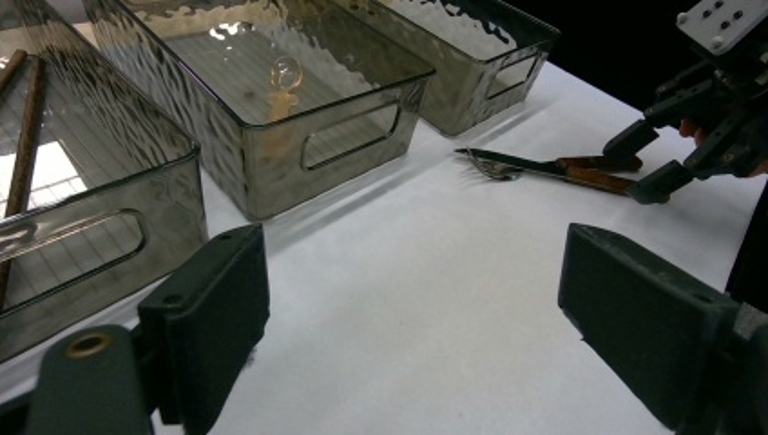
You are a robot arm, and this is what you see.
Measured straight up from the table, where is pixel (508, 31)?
~5 centimetres
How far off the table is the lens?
~20 centimetres
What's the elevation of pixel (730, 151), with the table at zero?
~9 centimetres
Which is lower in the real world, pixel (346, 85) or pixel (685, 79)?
Pixel (346, 85)
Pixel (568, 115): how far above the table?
~0 centimetres
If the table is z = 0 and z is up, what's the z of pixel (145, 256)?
~3 centimetres
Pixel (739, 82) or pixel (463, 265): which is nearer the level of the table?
Pixel (463, 265)
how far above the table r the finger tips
~12 centimetres
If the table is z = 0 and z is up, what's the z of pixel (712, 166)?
~7 centimetres
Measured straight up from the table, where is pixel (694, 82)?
~10 centimetres
